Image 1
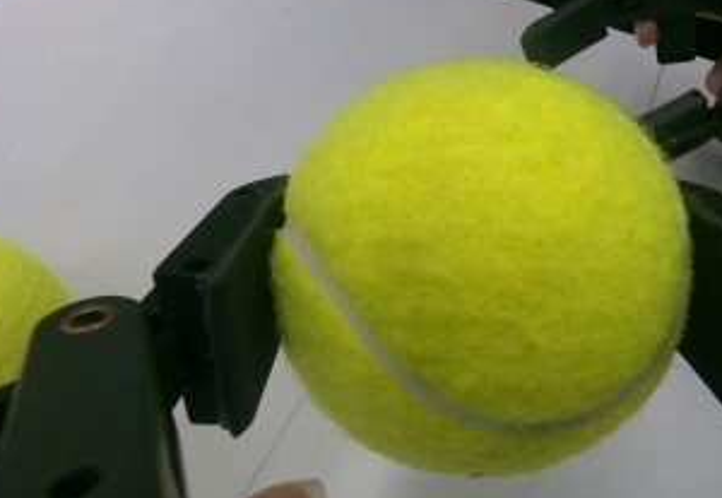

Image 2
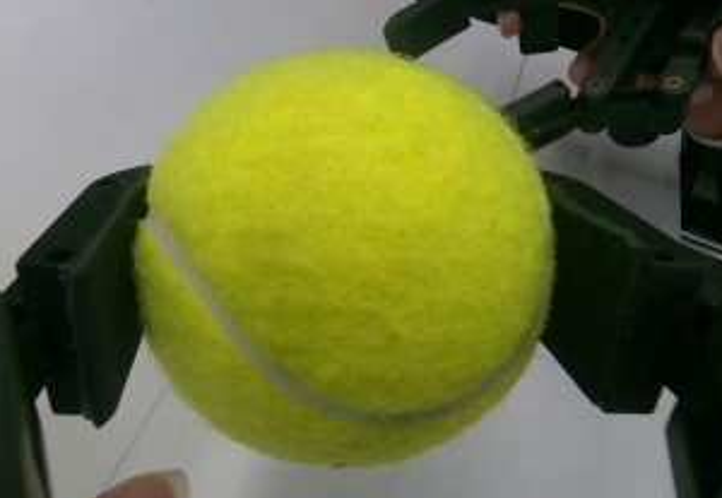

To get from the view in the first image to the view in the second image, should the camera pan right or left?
Right
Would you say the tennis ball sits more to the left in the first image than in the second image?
No
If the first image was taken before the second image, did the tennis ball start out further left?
No
